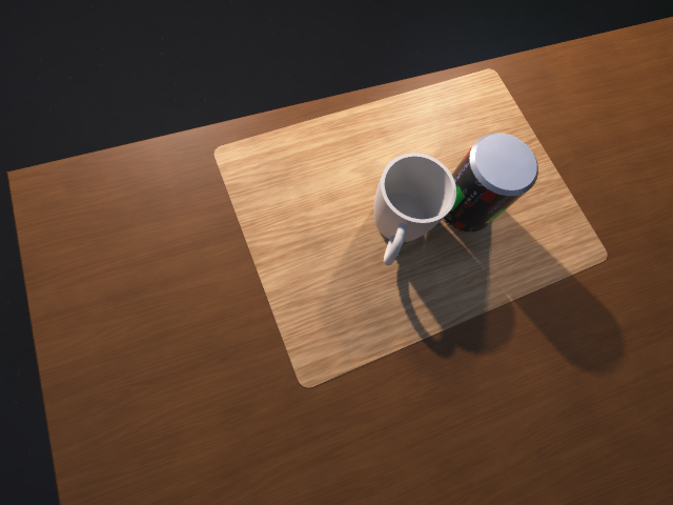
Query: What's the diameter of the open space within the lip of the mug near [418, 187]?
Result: 74 mm
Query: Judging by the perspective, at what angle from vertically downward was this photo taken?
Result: 19 degrees
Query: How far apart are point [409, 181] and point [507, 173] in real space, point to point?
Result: 116 mm
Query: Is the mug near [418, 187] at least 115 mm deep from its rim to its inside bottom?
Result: no
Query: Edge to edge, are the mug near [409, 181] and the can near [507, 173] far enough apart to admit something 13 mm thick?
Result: no
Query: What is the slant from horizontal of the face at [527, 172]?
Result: 0 degrees
